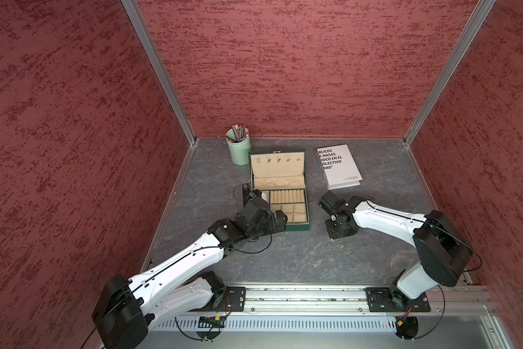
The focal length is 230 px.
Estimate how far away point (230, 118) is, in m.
1.167
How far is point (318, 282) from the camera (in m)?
0.801
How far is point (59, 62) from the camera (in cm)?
54.6
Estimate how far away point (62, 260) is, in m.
0.557
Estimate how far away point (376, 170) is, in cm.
110.7
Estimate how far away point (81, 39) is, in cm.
60.6
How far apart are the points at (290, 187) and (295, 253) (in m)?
0.262
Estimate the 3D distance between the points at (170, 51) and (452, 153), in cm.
122.4
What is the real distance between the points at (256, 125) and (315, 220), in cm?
58.6
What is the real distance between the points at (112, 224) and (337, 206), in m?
0.712
